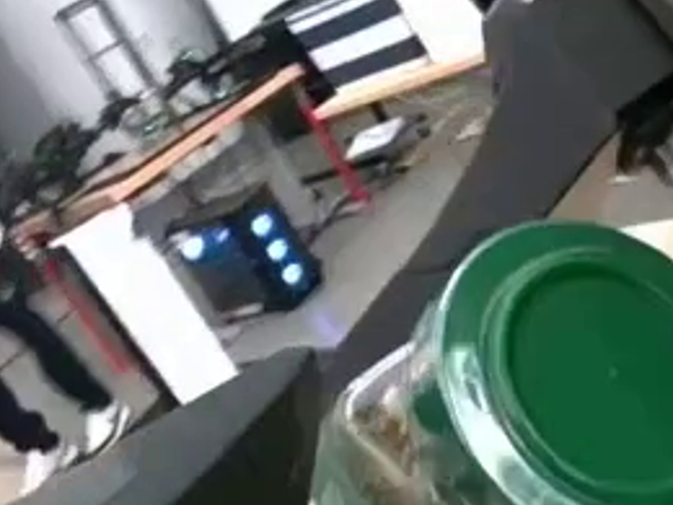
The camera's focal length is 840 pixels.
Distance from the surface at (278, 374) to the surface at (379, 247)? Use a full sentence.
Measured in 3D, the distance from the surface at (379, 247) to the surface at (278, 374) is 3.49 m.
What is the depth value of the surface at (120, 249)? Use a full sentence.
The estimated depth of the surface at (120, 249) from the camera is 1.85 m.
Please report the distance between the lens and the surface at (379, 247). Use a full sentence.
Judging by eye, the surface at (379, 247) is 3.58 m from the camera.
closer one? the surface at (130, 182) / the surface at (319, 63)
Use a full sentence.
In the comparison between the surface at (130, 182) and the surface at (319, 63), the closer to the camera is the surface at (319, 63).
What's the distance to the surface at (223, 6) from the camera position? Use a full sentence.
Relative to the camera, the surface at (223, 6) sits at a depth of 4.14 m.
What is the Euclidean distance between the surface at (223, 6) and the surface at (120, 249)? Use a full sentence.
The distance of the surface at (223, 6) from the surface at (120, 249) is about 2.58 m.
